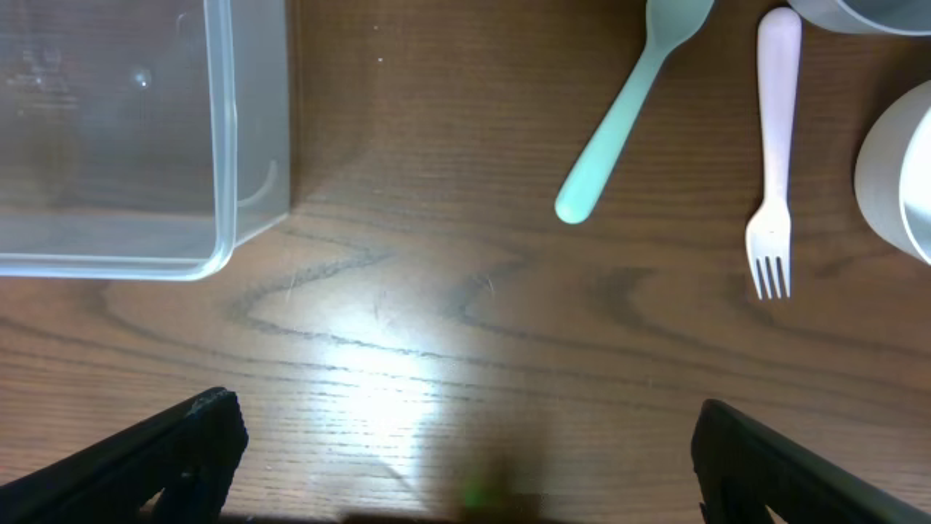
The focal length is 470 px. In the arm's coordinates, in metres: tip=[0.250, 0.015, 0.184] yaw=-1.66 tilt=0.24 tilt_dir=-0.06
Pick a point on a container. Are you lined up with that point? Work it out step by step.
Container: pixel (147, 157)
Spot straight below the gripper: (465, 256)
Offset right in the image ≈ -0.191 m
Offset up in the image ≈ 0.057 m
Image right, in the arm's axes = (cos(yaw), sin(yaw)) = (cos(-1.66), sin(-1.66)) = (-0.089, -0.996)
Image up, in the arm's axes = (-sin(yaw), cos(yaw)) = (0.996, -0.089)
Move = offset right · image right + offset up · image up = -0.191 · (-0.089, -0.996) + 0.057 · (0.996, -0.089) = (0.074, 0.185) m
New position = tip + move = (0.250, 0.015) + (0.074, 0.185) = (0.324, 0.200) m
Distance to move = √(0.074² + 0.185²) = 0.199 m
Lined up (within 0.02 m)? 0.199 ≥ 0.02, so no
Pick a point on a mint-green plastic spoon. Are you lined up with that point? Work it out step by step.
Mint-green plastic spoon: pixel (677, 29)
Spot straight below the gripper: (465, 256)
Offset right in the image ≈ 0.112 m
Offset up in the image ≈ 0.126 m
Image right, in the arm's axes = (cos(yaw), sin(yaw)) = (cos(-1.66), sin(-1.66)) = (-0.089, -0.996)
Image up, in the arm's axes = (-sin(yaw), cos(yaw)) = (0.996, -0.089)
Move = offset right · image right + offset up · image up = 0.112 · (-0.089, -0.996) + 0.126 · (0.996, -0.089) = (0.116, -0.123) m
New position = tip + move = (0.250, 0.015) + (0.116, -0.123) = (0.366, -0.108) m
Distance to move = √(0.116² + (-0.123)²) = 0.169 m
Lined up (within 0.02 m)? 0.169 ≥ 0.02, so no
